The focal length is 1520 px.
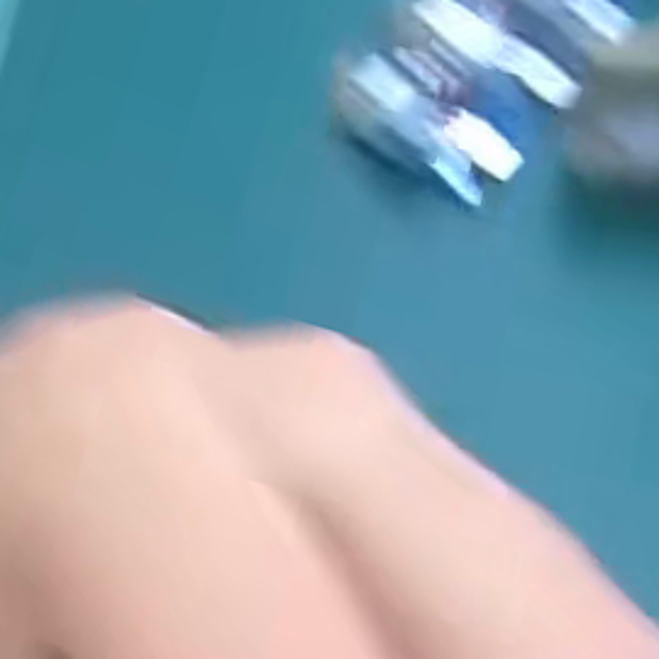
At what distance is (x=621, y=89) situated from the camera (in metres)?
0.27

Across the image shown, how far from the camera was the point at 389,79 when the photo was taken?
28.8 cm

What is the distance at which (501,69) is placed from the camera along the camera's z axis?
29.7cm

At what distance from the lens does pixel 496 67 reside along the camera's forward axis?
29.6 cm

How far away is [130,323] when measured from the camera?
5.07 inches
